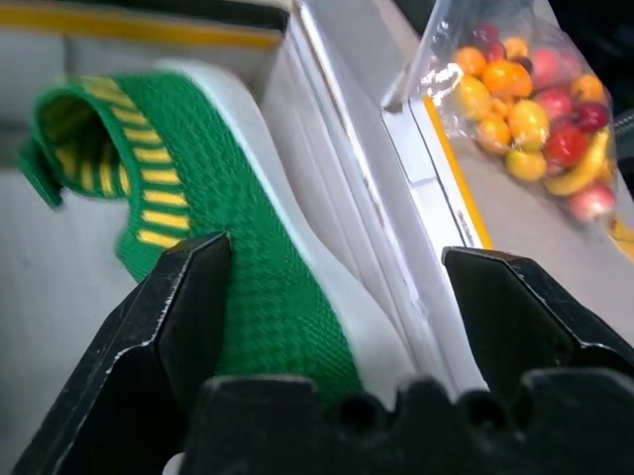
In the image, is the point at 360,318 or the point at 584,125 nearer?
the point at 360,318

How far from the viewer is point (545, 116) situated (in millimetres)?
284

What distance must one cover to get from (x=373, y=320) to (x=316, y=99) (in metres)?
0.078

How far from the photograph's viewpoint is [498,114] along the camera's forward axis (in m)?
0.282

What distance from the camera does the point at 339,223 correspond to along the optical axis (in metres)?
0.131

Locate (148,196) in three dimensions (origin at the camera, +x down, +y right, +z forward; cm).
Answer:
(-1.0, -4.2, 9.9)

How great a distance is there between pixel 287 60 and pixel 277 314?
0.319 feet

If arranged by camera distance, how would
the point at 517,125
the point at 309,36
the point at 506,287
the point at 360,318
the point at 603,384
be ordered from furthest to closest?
1. the point at 517,125
2. the point at 309,36
3. the point at 360,318
4. the point at 506,287
5. the point at 603,384

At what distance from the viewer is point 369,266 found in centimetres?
12.2

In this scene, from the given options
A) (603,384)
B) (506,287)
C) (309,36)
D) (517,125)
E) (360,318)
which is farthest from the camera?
(517,125)

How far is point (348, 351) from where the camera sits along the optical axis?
0.095 metres

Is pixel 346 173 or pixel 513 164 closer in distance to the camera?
pixel 346 173

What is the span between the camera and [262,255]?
104 mm

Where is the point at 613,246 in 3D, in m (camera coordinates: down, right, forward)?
(0.009, 0.297, 0.380)

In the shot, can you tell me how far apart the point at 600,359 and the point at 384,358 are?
49 mm

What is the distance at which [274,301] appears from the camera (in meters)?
0.100

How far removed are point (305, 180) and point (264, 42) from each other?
5.6 cm

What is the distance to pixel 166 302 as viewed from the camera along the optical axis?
6.4 centimetres

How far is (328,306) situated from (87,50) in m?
0.112

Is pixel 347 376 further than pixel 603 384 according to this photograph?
Yes

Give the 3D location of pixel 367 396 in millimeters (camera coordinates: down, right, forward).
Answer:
(24, 8, 59)

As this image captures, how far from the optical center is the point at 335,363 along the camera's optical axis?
0.309ft

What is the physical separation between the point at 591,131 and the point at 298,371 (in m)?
0.303
